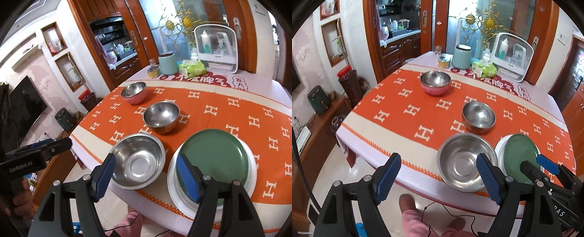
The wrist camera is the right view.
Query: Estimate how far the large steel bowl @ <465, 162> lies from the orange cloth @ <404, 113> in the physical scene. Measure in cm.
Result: About 26.1cm.
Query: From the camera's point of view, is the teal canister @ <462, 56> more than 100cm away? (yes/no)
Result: No.
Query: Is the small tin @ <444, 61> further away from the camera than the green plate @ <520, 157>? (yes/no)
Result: Yes.
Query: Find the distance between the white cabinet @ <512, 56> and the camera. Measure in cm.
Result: About 56.2cm.
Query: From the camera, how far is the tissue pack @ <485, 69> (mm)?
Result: About 573mm.
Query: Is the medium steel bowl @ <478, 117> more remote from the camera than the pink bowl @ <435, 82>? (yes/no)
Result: No.
